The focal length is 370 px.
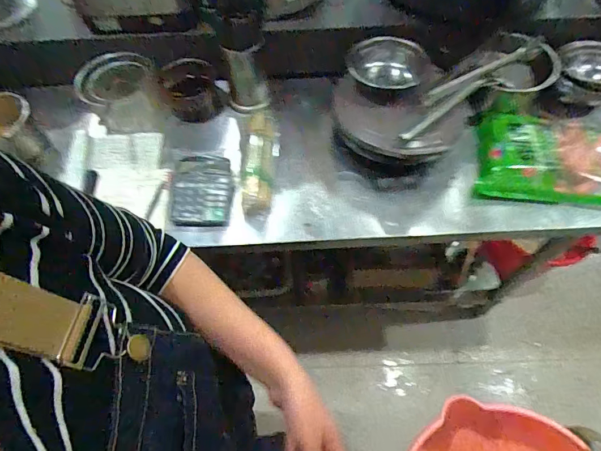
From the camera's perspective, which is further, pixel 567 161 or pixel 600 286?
pixel 600 286

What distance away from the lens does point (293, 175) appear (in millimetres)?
813

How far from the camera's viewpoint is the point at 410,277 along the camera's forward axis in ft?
3.818

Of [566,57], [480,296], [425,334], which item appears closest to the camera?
[566,57]

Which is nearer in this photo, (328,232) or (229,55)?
(328,232)

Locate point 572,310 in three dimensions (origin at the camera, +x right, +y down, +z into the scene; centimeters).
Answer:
(95.4, 29.7, 130.6)

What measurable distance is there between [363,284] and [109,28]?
3.104ft

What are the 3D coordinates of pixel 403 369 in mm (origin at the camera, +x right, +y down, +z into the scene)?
(357, 500, 1297)

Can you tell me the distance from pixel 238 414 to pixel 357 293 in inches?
32.04

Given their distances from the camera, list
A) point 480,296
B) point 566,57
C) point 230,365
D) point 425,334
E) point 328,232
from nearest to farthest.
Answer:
point 230,365
point 328,232
point 566,57
point 480,296
point 425,334

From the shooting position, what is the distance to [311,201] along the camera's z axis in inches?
30.00

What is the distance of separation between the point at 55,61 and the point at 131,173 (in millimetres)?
369

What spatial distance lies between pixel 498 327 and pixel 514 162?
31.44 inches

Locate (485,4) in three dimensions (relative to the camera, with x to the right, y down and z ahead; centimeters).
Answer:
(37.4, -44.6, 75.4)

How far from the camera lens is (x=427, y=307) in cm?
123.5

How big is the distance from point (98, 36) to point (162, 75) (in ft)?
0.494

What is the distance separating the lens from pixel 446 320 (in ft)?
4.329

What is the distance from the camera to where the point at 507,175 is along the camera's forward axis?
745 mm

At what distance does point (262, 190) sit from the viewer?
73.6cm

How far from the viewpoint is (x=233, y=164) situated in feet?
2.676

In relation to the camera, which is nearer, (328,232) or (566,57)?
(328,232)

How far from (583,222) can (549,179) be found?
0.100 meters

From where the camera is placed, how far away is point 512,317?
4.337ft
